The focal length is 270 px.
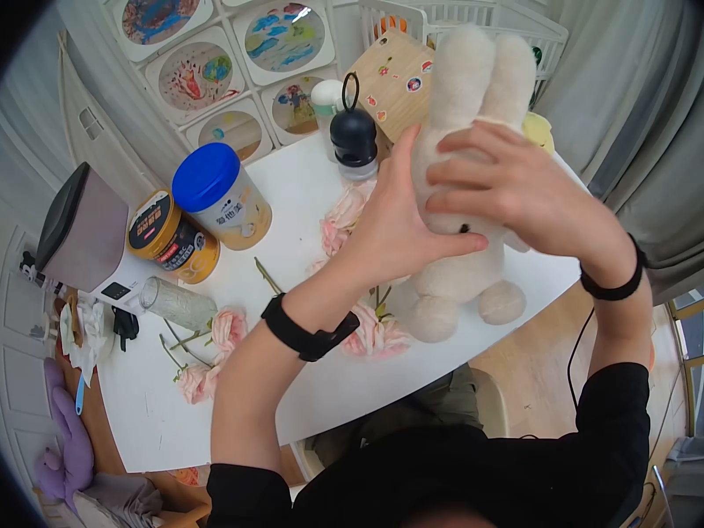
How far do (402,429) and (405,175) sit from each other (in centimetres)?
46.2

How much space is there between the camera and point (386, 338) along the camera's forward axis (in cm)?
35.8

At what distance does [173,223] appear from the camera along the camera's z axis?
372 mm

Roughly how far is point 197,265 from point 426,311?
1.386 ft

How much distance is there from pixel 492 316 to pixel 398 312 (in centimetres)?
14.0

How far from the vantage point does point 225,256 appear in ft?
1.722

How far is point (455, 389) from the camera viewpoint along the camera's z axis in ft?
1.699

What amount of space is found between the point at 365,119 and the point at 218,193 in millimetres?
256

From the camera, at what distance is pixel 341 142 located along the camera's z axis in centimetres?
41.2

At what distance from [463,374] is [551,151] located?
0.513m

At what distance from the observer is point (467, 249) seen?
0.742 ft

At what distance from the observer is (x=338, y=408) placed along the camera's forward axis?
37.6 cm

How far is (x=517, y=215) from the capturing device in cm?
15.9

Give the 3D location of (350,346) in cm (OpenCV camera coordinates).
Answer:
(-0.3, 11.2, 35.6)

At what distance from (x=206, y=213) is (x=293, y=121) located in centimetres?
138.2

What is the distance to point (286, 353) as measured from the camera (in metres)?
0.215

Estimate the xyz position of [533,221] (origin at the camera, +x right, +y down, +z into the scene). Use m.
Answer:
(0.126, -0.030, 0.156)

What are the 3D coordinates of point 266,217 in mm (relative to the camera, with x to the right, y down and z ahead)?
(-169, -91, 511)
